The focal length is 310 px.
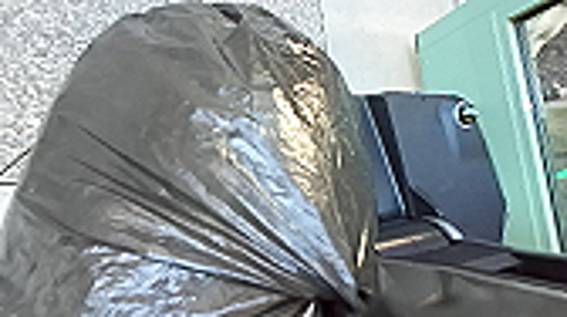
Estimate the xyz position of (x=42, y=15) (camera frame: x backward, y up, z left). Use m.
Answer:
(-0.642, 0.302, 0.507)

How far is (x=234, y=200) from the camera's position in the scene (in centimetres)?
12.7

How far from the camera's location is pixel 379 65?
95.7 cm

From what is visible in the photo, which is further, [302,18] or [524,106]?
[302,18]

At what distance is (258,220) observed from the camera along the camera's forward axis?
0.13 meters

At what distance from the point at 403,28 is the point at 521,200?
62.7 cm

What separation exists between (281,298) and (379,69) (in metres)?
0.95

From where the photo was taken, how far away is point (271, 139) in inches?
5.53

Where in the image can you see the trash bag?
(194, 160)

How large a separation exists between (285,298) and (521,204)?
0.82 m

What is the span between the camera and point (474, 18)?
79.3cm

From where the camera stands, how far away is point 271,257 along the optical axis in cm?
12.4

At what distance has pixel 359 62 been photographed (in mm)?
933

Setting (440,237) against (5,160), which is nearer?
(440,237)

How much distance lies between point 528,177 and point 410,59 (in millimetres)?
498

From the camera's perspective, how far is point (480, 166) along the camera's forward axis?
0.64 m

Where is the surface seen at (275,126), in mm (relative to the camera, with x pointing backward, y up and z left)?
(-145, 15, 4)

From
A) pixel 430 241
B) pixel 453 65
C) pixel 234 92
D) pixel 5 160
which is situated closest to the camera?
pixel 234 92
